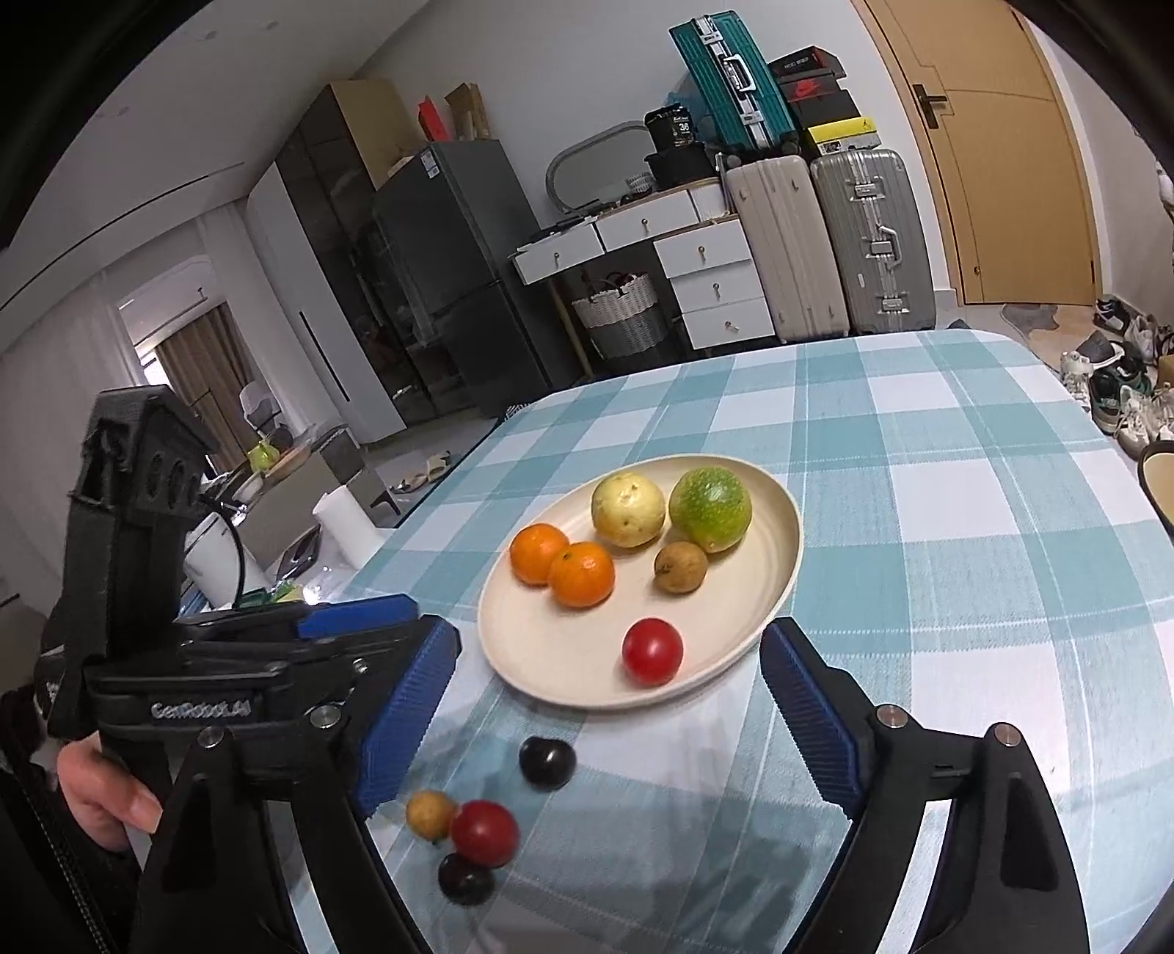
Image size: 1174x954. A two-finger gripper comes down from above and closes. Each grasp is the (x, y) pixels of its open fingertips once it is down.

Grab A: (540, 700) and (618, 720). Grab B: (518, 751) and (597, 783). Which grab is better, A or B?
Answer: B

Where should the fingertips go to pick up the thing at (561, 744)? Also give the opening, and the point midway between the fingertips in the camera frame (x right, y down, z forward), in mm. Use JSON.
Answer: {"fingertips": [[508, 762], [606, 773]], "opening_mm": 53, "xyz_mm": [-25, 120, 183]}

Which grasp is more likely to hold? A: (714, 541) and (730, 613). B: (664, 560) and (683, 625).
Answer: B

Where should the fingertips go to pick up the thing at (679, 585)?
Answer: [[646, 605], [726, 565]]

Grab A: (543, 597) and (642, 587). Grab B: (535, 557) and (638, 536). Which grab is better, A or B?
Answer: A

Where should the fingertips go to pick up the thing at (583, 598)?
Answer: [[536, 597], [652, 578]]

